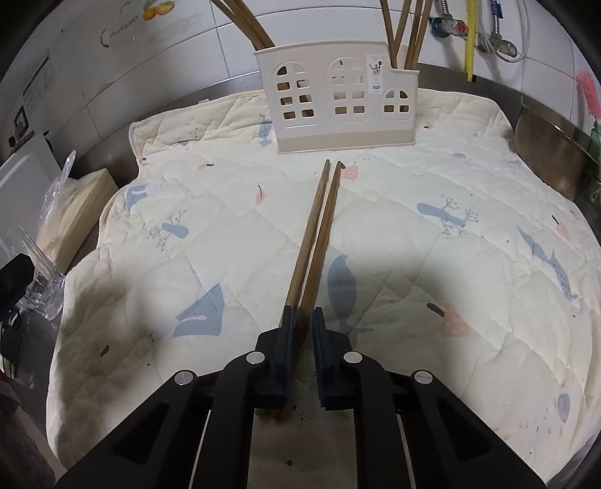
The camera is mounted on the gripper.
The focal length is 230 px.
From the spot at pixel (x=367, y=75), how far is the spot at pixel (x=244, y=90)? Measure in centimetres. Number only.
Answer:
20.5
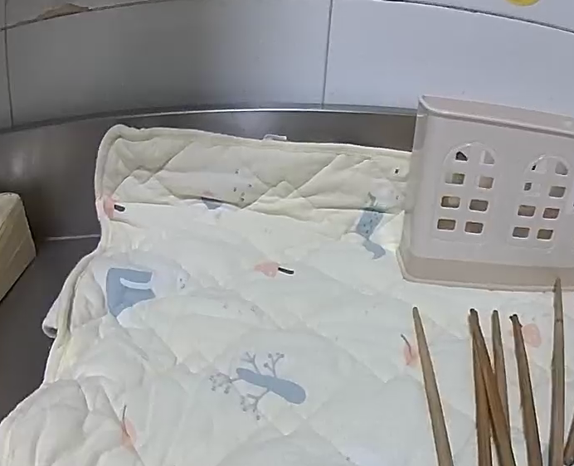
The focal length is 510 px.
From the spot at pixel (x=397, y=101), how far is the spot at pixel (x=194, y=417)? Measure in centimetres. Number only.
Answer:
35.1
